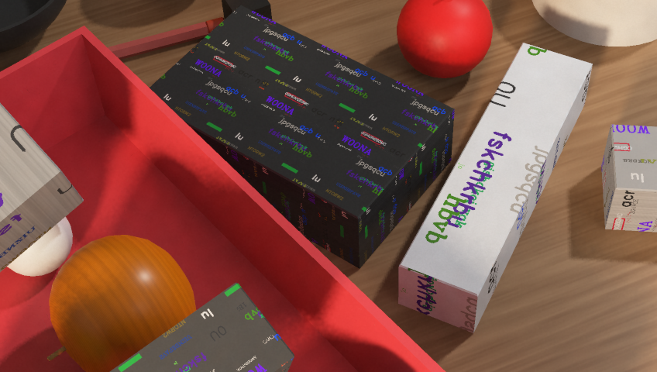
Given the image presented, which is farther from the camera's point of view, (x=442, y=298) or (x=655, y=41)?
(x=655, y=41)

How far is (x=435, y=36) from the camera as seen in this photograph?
69.9 centimetres

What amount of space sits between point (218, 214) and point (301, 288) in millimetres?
78

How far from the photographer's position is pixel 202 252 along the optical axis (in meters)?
0.657

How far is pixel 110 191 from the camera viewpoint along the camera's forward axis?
0.689 m

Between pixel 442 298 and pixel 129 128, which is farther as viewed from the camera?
pixel 129 128

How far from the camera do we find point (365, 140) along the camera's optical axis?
645mm

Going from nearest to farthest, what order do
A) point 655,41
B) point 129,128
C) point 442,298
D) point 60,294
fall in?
1. point 60,294
2. point 442,298
3. point 129,128
4. point 655,41

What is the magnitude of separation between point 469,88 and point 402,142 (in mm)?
111

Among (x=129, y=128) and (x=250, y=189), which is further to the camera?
(x=129, y=128)

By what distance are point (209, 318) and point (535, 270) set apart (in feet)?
0.811

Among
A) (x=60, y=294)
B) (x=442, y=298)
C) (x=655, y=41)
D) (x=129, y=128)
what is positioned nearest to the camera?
(x=60, y=294)

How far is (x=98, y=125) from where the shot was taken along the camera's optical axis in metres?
0.723

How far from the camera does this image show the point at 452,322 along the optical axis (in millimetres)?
620

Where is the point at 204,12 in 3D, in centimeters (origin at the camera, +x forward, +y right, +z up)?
(79.1, -8.8, 12.2)

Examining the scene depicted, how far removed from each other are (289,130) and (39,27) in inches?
8.11

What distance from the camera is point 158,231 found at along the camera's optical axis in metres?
0.668

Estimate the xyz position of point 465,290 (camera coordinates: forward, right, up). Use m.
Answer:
(0.591, 0.072, -0.055)

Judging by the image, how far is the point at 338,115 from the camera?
0.658 m

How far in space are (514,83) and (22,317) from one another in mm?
320

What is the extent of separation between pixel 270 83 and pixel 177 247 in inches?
4.45

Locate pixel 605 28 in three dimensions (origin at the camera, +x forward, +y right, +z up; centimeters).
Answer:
(74.1, 18.3, 10.4)

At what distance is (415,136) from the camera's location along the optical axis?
2.117 ft
